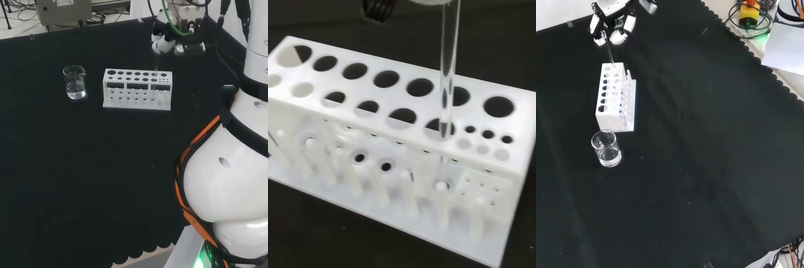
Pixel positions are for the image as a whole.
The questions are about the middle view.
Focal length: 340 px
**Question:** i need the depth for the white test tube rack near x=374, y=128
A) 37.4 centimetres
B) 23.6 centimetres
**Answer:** B

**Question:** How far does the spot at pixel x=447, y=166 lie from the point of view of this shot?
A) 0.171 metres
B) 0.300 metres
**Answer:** B

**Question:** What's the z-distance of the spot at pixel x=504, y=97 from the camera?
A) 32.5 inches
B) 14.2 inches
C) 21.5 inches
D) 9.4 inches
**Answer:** D

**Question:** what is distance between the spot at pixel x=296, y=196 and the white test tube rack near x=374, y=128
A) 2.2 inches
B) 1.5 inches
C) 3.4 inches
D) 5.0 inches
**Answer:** D

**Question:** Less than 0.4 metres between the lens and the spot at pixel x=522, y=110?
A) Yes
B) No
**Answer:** A

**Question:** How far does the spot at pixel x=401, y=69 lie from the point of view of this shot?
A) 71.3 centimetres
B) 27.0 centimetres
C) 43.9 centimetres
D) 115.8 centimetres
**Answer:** B

